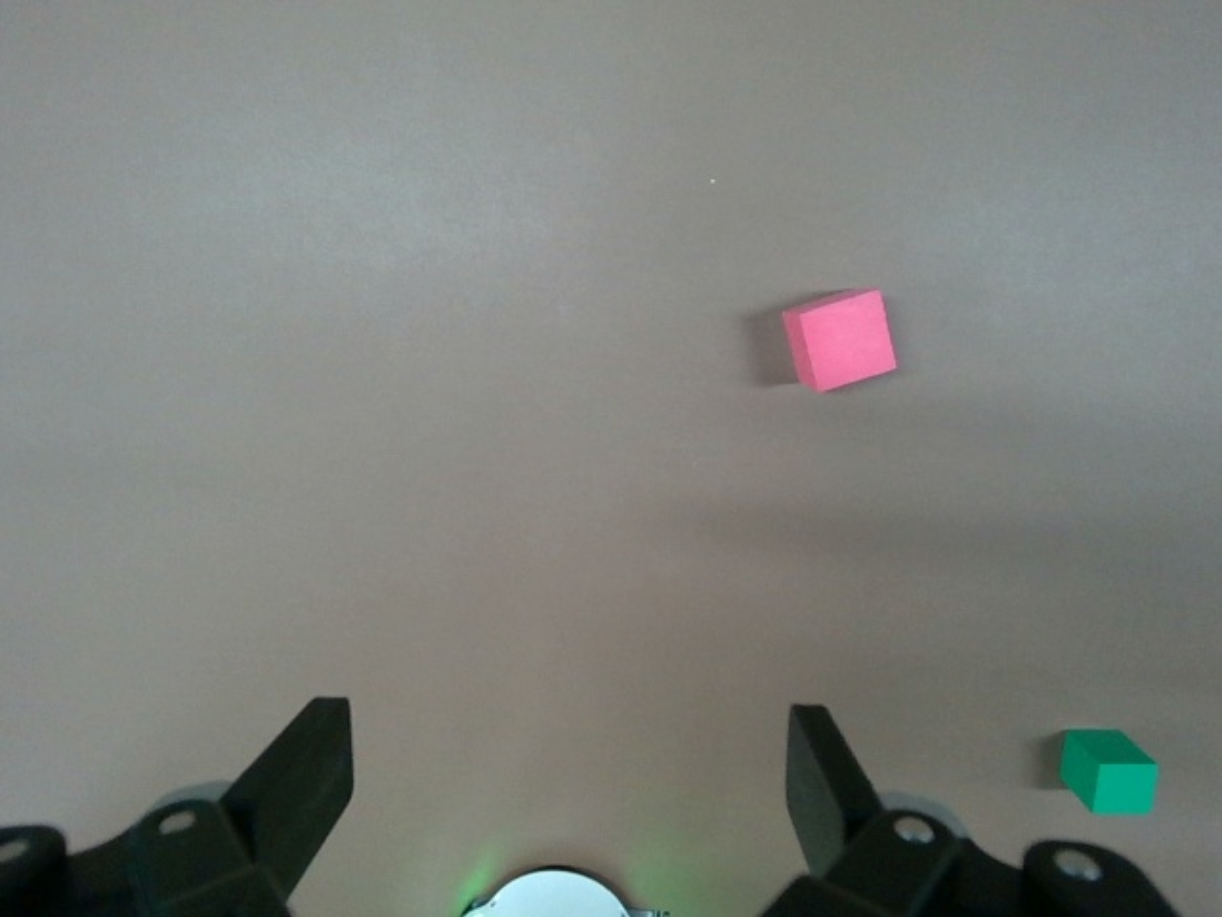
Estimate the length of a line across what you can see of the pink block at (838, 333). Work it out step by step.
Physical span ≈ 6.3 cm
Endpoints: (830, 297), (851, 382)
Span in pixels = √((851 - 830)² + (382 - 297)²) = 88 px
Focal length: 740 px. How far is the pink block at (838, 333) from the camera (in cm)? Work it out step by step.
Distance from the camera = focal length × physical span / span in pixels = 740 × 6.3 / 88 = 53.0 cm
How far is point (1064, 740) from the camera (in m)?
0.669
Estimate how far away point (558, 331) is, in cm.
59.2
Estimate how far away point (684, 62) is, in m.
0.545
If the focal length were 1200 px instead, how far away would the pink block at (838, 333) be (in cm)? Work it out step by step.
Distance from the camera = focal length × physical span / span in pixels = 1200 × 6.3 / 88 = 85.9 cm
